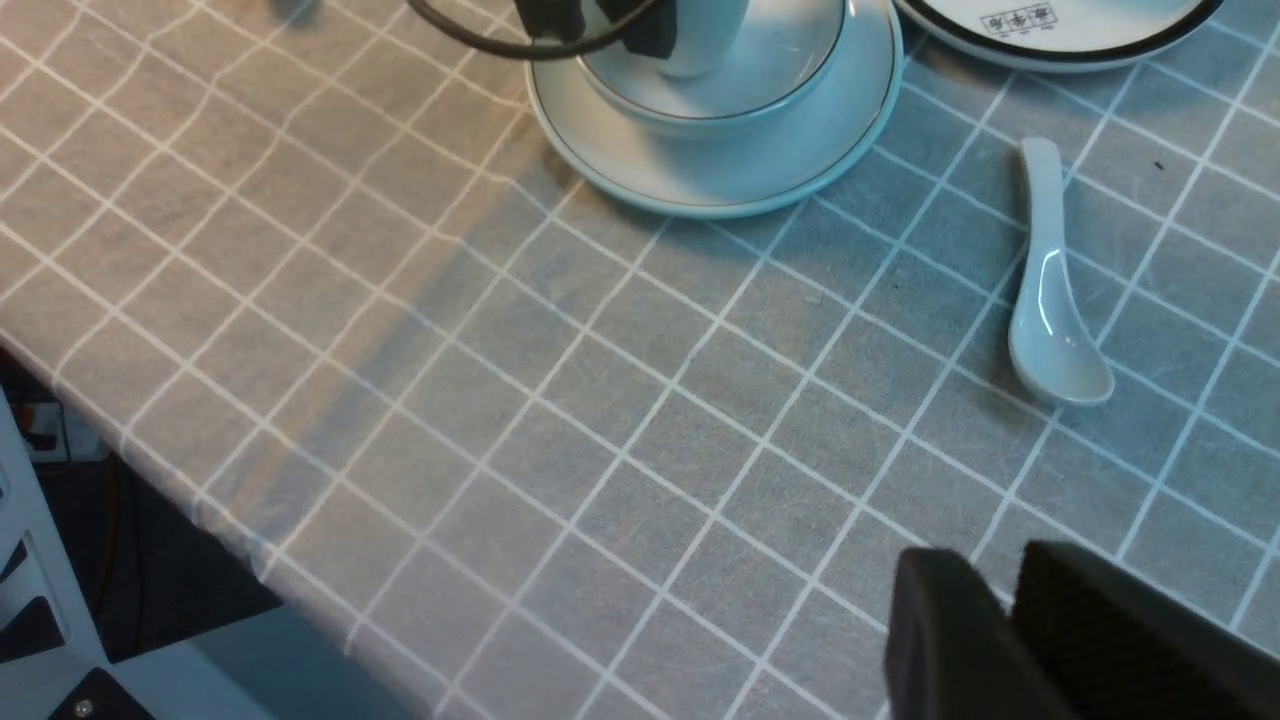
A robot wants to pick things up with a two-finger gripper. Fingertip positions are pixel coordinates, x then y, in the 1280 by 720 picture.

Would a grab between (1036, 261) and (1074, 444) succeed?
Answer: No

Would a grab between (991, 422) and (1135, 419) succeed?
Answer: No

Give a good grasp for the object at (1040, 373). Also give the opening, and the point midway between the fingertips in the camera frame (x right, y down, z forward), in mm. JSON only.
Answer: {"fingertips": [[986, 273], [1086, 267]], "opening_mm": 45, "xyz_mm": [174, -49, 417]}

